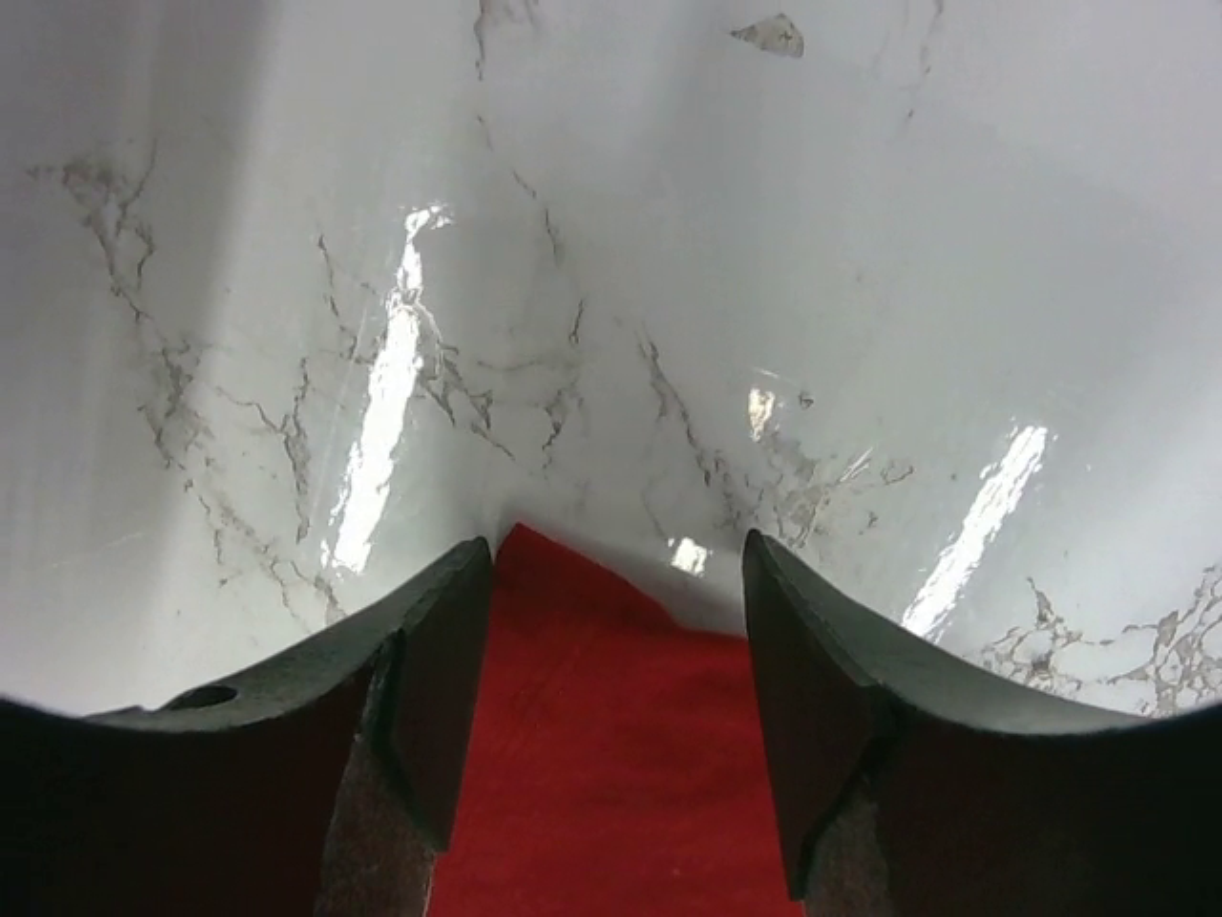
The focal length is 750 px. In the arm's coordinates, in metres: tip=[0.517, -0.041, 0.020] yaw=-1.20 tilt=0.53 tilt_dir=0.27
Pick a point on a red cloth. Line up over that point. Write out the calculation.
Red cloth: at (617, 801)
Going straight down, the gripper lands at: (612, 545)
Gap right in the picture ≈ 0.001 m
Gap up in the picture ≈ -0.070 m
Picture right, in the arm's axes = (cos(yaw), sin(yaw)) = (cos(-1.20), sin(-1.20)) = (0.362, -0.932)
Picture up, in the arm's axes = (-sin(yaw), cos(yaw)) = (0.932, 0.362)
Move = gap right · picture right + gap up · picture up = 0.001 · (0.362, -0.932) + (-0.070) · (0.932, 0.362) = (-0.065, -0.026) m
Goal = tip + move = (0.517, -0.041) + (-0.065, -0.026) = (0.452, -0.067) m
Distance to move = √((-0.065)² + (-0.026)²) = 0.070 m
Lined up before the move (within 0.02 m)? 0.070 ≥ 0.02, so no
